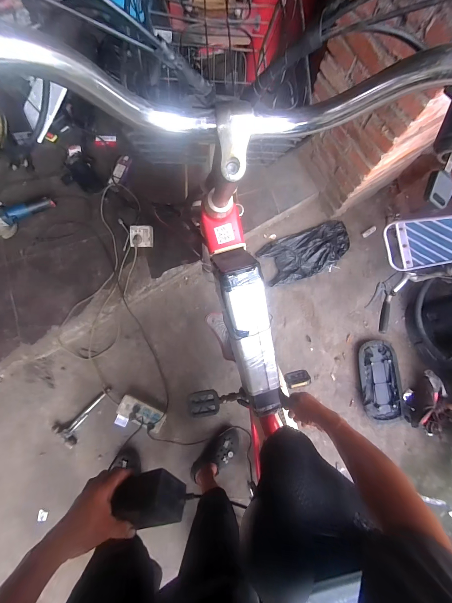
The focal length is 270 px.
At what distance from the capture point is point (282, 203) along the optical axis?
3.734ft

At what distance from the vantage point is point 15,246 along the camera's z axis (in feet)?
3.811

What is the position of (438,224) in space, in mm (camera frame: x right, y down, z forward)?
(649, -236, 811)

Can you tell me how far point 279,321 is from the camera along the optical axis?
1.156 m

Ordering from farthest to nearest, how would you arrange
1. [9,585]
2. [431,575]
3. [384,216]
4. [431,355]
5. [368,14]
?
[384,216]
[431,355]
[368,14]
[9,585]
[431,575]

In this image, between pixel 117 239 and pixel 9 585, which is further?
pixel 117 239

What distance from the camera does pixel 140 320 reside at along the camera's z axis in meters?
1.132

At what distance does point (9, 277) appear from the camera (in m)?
1.190

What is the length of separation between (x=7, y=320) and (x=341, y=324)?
4.989 feet

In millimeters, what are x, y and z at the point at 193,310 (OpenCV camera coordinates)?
(-142, 38, 1172)

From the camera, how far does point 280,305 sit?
3.772ft

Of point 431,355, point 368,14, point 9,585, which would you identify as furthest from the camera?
point 431,355

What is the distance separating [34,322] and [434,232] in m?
1.578

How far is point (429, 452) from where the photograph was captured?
1072 millimetres

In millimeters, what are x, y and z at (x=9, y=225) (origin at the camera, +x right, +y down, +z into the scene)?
(-911, -318, 1118)

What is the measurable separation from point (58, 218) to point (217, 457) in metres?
1.178

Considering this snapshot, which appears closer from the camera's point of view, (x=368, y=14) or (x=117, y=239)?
(x=368, y=14)

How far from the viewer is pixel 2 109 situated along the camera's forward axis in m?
1.102

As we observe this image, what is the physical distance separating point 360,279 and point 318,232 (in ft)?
0.907

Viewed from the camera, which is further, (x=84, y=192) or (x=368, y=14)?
(x=84, y=192)

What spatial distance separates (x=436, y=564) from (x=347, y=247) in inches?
42.79

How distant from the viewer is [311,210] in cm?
118.1

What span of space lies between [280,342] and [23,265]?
1179 mm
